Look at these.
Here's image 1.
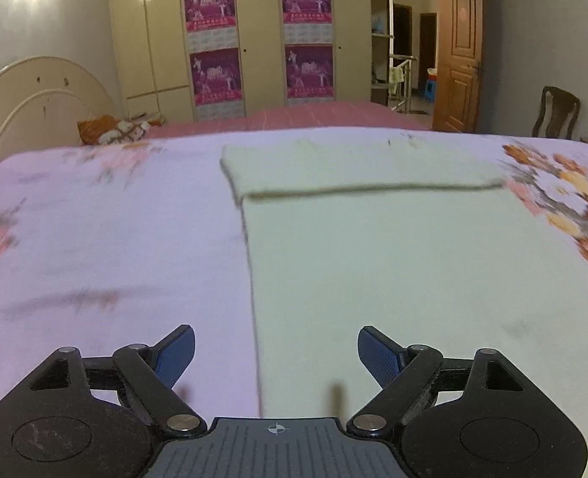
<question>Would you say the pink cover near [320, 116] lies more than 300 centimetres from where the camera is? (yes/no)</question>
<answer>No</answer>
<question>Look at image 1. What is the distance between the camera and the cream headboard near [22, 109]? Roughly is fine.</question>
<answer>About 92 centimetres</answer>
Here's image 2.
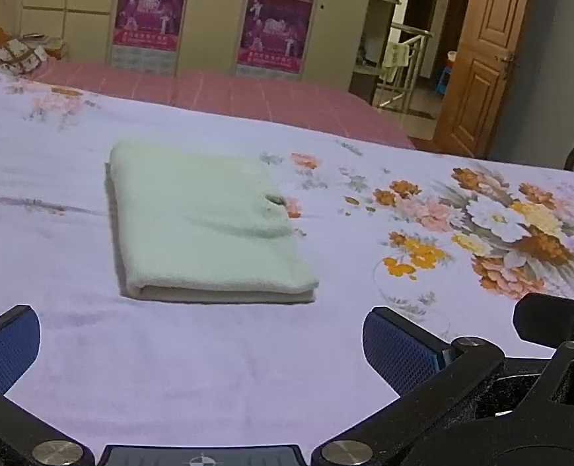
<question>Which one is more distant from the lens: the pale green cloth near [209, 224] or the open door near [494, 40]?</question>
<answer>The open door</answer>
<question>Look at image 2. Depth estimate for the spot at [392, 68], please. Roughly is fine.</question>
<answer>About 466 centimetres</answer>
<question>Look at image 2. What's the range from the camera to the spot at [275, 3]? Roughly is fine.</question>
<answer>About 269 centimetres</answer>
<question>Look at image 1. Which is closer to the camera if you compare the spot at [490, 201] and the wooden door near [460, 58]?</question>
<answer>The spot at [490, 201]</answer>
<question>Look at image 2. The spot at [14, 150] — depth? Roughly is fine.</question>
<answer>About 58 centimetres</answer>
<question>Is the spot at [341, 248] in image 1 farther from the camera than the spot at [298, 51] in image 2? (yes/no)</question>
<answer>No</answer>
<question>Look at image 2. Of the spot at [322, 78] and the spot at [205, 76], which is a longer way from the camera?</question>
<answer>The spot at [322, 78]</answer>
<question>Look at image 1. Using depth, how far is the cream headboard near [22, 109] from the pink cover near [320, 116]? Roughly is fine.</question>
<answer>About 154 centimetres</answer>
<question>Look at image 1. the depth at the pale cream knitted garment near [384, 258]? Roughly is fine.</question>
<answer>About 27 centimetres</answer>
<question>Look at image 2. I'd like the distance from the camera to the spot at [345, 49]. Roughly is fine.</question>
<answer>About 292 centimetres</answer>
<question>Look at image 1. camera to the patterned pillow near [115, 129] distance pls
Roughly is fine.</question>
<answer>About 160 centimetres</answer>
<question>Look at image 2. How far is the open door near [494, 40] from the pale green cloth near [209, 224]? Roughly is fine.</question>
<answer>About 339 centimetres</answer>
